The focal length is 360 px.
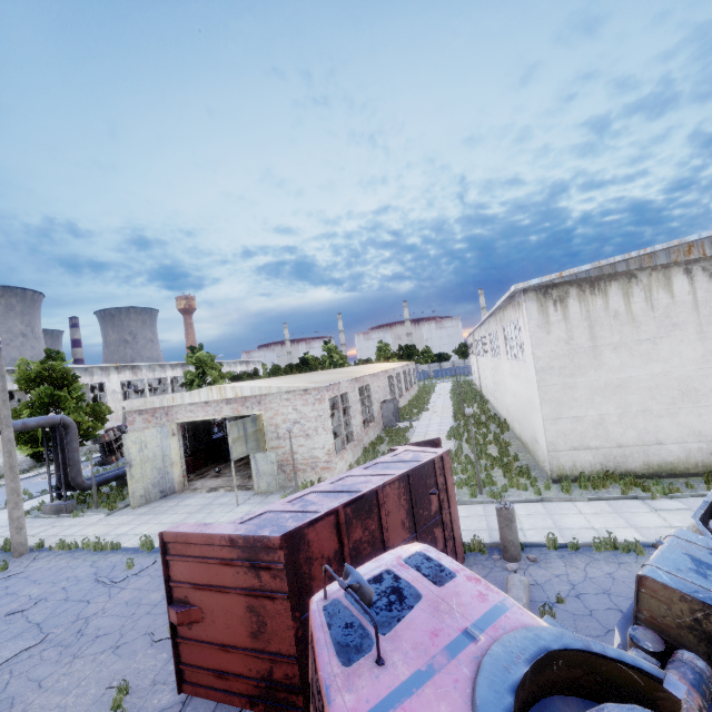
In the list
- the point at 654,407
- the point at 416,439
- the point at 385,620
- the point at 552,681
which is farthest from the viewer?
the point at 416,439

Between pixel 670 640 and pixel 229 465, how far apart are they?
24.7 m

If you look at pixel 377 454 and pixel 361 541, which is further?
pixel 377 454

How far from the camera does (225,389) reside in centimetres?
1931

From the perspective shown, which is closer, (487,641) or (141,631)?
(487,641)

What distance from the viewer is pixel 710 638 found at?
358 centimetres

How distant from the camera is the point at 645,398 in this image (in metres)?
13.5

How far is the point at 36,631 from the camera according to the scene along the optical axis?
941 centimetres

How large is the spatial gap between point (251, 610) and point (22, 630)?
8.37 metres

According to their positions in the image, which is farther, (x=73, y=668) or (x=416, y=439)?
(x=416, y=439)

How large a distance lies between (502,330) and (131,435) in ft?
70.5

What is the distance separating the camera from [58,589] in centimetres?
1143

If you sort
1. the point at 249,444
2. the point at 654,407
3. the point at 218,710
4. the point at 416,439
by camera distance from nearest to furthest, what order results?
the point at 218,710 → the point at 654,407 → the point at 249,444 → the point at 416,439

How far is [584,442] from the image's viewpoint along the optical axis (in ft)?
46.2

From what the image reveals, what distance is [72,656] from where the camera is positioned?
8.26 metres

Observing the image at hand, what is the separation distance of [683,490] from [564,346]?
6143mm

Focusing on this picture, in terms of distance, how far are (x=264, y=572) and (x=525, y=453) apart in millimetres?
16539

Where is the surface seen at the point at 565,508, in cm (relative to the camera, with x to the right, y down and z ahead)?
(713, 520, 1211)

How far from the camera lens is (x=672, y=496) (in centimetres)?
1180

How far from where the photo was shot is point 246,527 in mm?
6457

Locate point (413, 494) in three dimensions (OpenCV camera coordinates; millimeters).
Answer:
(1374, 3322, 8539)

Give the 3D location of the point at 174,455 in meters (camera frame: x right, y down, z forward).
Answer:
(-10.25, 5.61, 20.06)

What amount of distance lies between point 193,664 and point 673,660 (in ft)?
24.7
